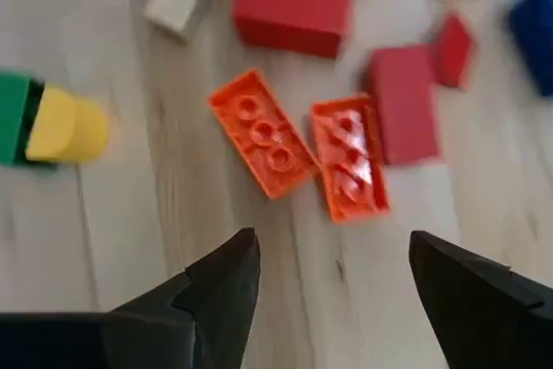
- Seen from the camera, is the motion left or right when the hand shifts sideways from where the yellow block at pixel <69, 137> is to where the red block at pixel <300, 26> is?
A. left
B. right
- B
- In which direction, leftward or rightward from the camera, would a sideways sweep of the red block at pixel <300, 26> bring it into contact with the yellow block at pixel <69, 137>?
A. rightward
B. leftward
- B
